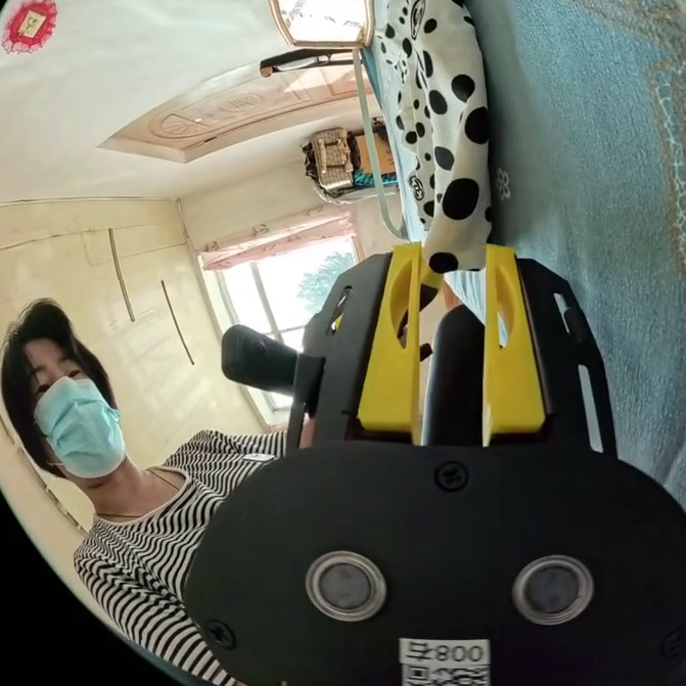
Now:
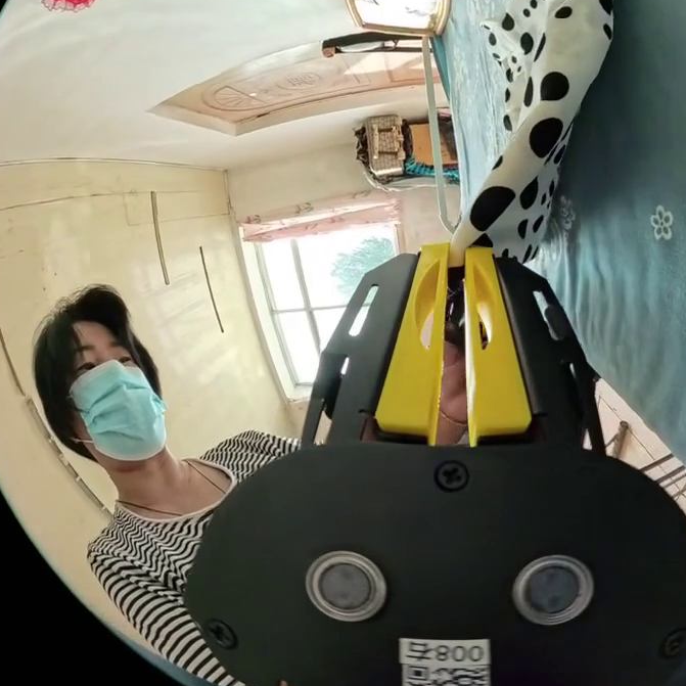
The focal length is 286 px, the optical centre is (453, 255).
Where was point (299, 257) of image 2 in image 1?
[260, 280]
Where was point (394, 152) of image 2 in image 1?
[341, 165]
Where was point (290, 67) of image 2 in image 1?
[232, 90]
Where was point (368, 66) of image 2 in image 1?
[307, 82]
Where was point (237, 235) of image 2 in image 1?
[197, 264]
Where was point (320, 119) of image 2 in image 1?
[266, 138]
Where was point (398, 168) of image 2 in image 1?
[347, 180]
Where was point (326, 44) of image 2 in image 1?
[263, 64]
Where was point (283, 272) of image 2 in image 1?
[247, 297]
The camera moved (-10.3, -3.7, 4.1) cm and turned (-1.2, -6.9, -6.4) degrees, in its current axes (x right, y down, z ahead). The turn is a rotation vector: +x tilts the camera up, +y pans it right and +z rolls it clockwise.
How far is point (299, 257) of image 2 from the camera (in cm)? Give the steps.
Match in image 1: (260, 280)
Lens distortion: too large to triangulate
Estimated depth ≈ 460.8 cm
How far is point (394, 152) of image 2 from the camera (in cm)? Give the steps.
Match in image 1: (341, 165)
Lens distortion: too large to triangulate
Estimated depth ≈ 309.3 cm
